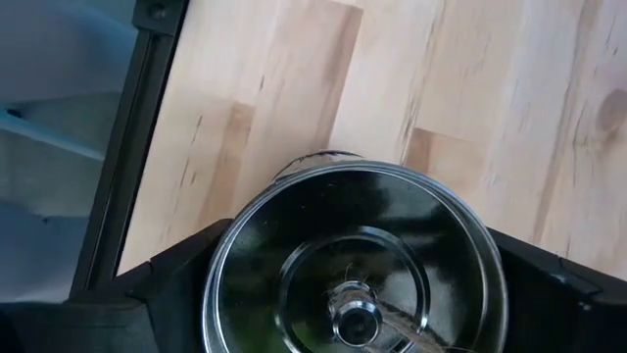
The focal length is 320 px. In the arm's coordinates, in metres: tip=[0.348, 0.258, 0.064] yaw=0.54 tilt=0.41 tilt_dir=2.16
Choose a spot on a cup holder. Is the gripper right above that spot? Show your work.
Cup holder: pixel (355, 260)
Going straight down, the gripper lands at: (350, 230)
Error right in the picture ≈ -0.001 m
Error up in the picture ≈ -0.004 m
Picture right, in the arm's axes = (cos(yaw), sin(yaw)) = (cos(0.54), sin(0.54)) = (0.858, 0.514)
Picture up, in the arm's axes = (-sin(yaw), cos(yaw)) = (-0.514, 0.858)
Move = error right * picture right + error up * picture up = -0.001 * (0.858, 0.514) + (-0.004) * (-0.514, 0.858) = (0.001, -0.004) m
Goal = tip + move = (0.348, 0.258) + (0.001, -0.004) = (0.349, 0.254) m
Length of the move = sqrt(0.001^2 + (-0.004)^2) = 0.004 m
Lined up (within 0.02 m)? 0.004 < 0.02, so yes
